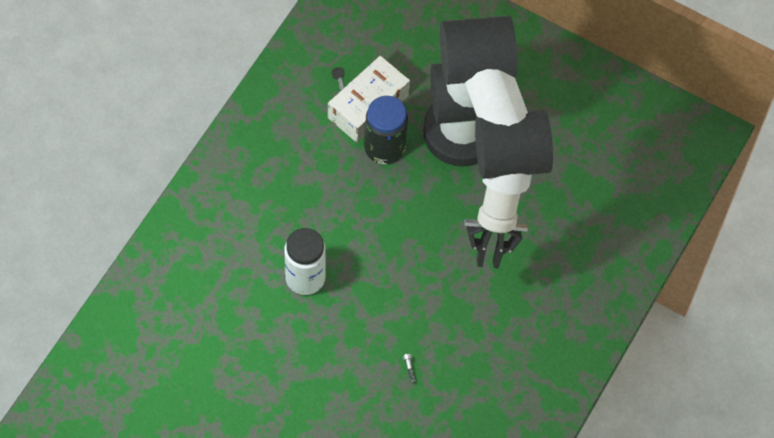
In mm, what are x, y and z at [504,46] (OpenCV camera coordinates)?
(184, -271, 3364)

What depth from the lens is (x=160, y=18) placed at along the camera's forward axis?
483.1cm

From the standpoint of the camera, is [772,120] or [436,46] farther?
[772,120]

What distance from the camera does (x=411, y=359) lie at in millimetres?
3566

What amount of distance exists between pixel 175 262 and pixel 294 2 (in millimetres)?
1357

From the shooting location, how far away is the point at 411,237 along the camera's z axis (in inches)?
144.36

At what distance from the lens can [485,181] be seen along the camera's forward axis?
11.302ft

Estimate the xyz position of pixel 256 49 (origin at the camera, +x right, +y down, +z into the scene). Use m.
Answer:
(-0.293, -0.379, 4.804)

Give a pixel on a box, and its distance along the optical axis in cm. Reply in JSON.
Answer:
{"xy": [363, 93], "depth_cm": 371.8}

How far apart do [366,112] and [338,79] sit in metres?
0.17

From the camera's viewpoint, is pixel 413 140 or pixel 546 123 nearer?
pixel 546 123

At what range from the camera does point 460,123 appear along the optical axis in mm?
3641

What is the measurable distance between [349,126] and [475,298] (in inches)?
14.84

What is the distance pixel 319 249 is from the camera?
3.50 m

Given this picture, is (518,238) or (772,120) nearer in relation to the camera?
(518,238)

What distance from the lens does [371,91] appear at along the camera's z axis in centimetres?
372.0

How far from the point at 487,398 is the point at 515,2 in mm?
763

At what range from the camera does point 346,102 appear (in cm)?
370.9
